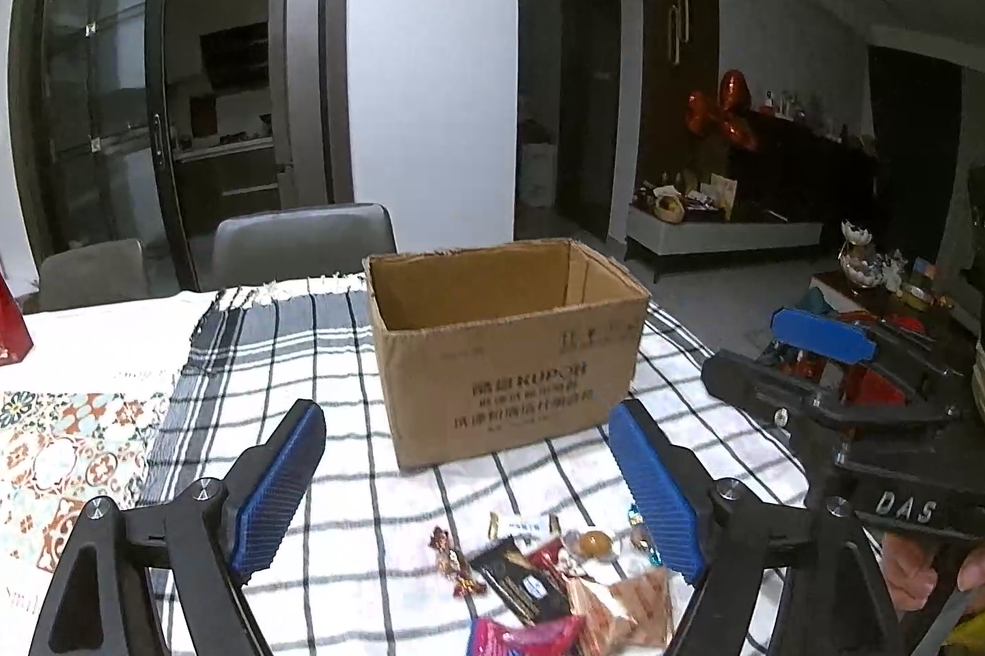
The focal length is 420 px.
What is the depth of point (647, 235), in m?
2.378
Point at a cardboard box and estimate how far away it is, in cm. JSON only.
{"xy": [511, 344], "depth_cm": 31.6}
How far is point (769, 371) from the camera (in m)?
0.113
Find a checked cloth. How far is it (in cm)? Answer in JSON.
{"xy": [363, 627], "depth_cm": 21.8}
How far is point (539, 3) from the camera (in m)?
3.010
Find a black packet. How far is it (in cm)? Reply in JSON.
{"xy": [526, 590], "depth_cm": 24.2}
